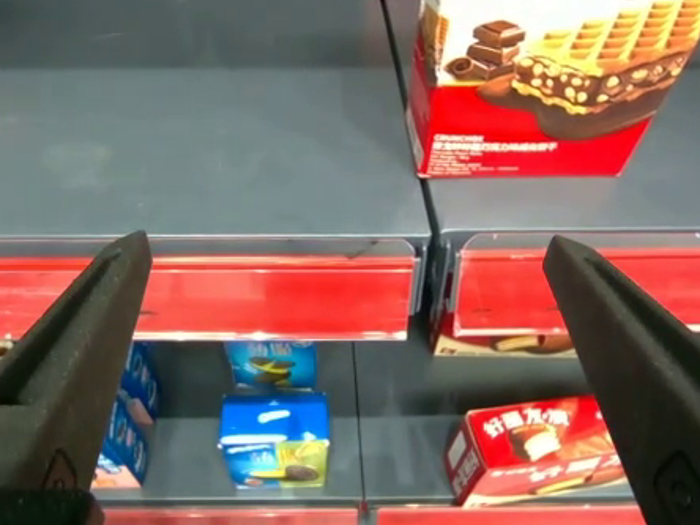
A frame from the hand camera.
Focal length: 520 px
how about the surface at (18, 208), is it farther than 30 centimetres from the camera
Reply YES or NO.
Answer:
NO.
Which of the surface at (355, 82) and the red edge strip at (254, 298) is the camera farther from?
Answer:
surface at (355, 82)
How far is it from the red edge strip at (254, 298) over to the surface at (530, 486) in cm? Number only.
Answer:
40.3
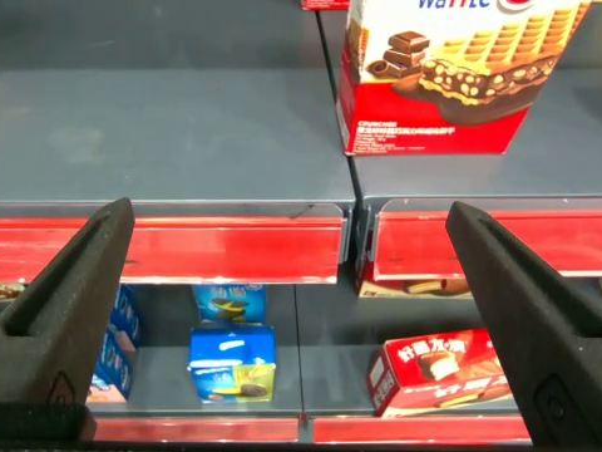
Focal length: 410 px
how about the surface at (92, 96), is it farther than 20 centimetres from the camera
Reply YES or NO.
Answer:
YES.
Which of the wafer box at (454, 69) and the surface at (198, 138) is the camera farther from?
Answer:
surface at (198, 138)
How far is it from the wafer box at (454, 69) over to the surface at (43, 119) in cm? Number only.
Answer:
25.1
